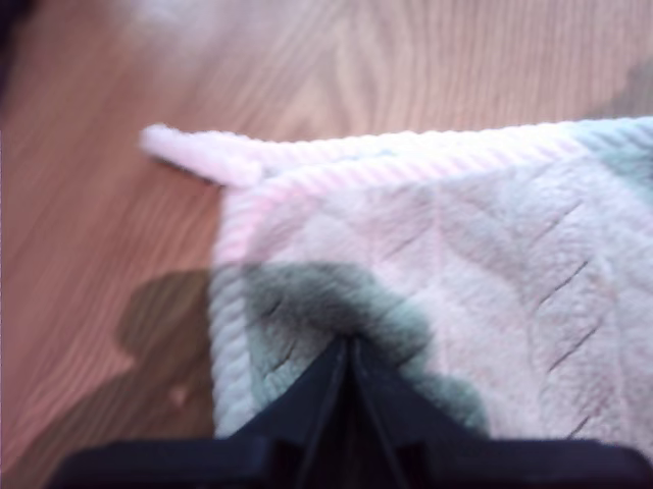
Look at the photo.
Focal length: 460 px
Compute the depth difference, the surface at (94, 50) minus the surface at (196, 229). Measure in meters.
0.043
Tell me the distance from the camera to the beaded hem at (230, 347). Measure in meters.
0.134
From the camera, how far is the surface at (396, 311)? Measure in meters.
0.132
Give me the range from the camera to the surface at (592, 167). Measure in meters.
0.140
